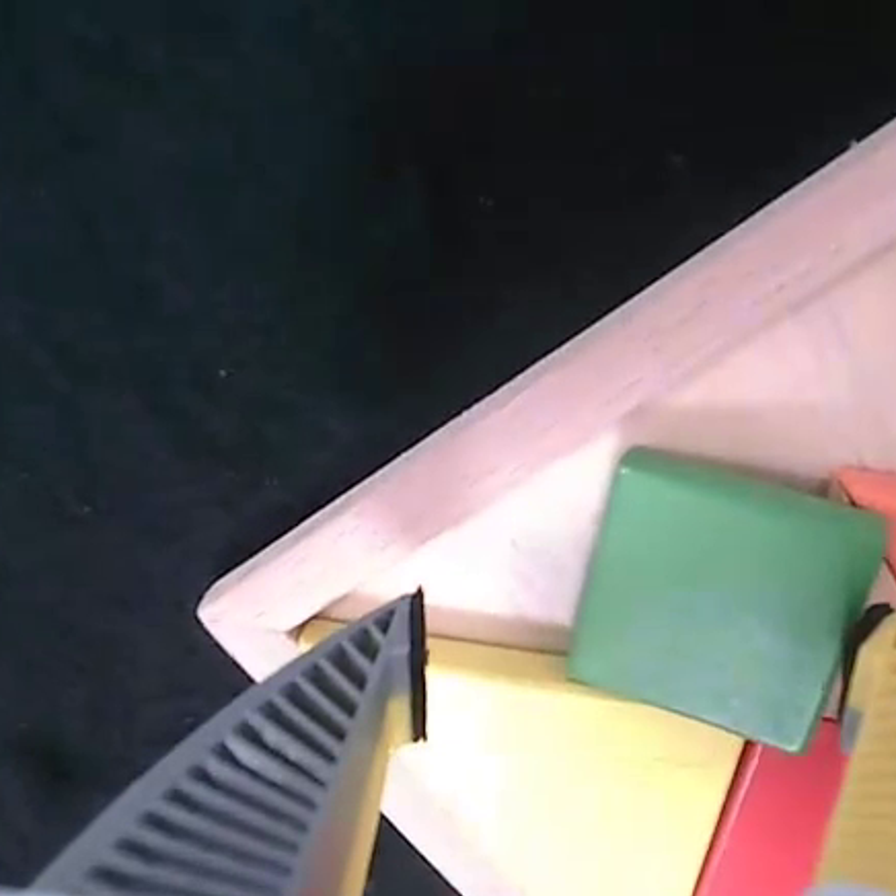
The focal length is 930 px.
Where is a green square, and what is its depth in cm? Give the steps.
Location: (730, 580)
Edges: (592, 557), (843, 636)
Span in the image = sqrt((843 - 592)**2 + (636 - 557)**2) = 263 px
True span ~ 3.7 cm
Depth = focal length * true span / span in the image = 930 * 3.7 / 263 = 13.1 cm
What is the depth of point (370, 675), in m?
0.111
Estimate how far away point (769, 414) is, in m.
0.135
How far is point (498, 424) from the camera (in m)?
0.133
